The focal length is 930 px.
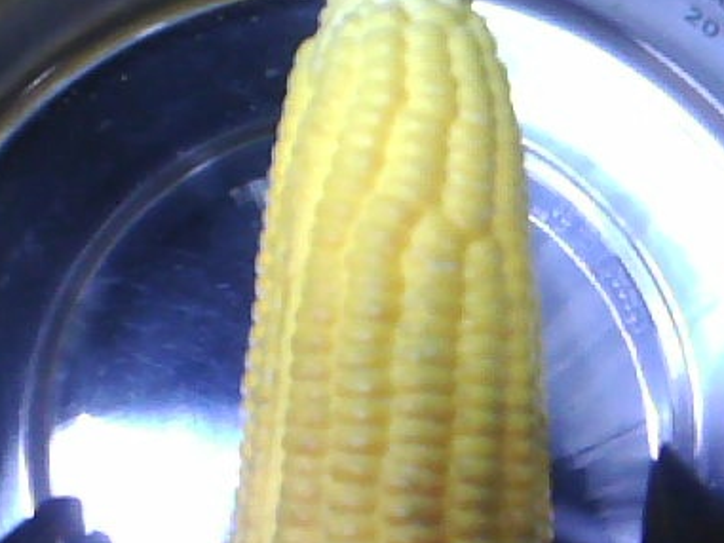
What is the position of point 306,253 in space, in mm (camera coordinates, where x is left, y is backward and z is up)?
(7, -115, 2)

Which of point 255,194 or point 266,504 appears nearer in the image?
point 266,504

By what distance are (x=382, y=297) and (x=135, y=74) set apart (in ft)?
0.332

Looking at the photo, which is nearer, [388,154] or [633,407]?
[388,154]

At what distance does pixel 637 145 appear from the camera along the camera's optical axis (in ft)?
0.619

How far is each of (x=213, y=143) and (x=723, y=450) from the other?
11.7 cm

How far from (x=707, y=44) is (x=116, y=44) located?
0.113 metres

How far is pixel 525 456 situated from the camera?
110mm

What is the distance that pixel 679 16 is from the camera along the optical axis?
181 mm

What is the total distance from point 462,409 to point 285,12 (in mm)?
112

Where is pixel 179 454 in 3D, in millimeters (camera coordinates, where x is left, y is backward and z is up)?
(36, -183, -36)

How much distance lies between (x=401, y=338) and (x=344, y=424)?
0.038ft

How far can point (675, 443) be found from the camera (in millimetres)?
180

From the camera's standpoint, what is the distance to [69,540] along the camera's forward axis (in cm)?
10.0

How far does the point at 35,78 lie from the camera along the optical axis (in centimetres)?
17.9

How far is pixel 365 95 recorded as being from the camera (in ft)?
0.396

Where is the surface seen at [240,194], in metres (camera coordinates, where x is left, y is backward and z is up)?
(0.026, -0.198, 0.016)

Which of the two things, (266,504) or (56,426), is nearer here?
(266,504)

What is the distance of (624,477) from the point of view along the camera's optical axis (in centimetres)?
17.9

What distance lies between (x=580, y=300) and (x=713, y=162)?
0.121 ft

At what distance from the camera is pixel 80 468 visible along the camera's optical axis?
183mm
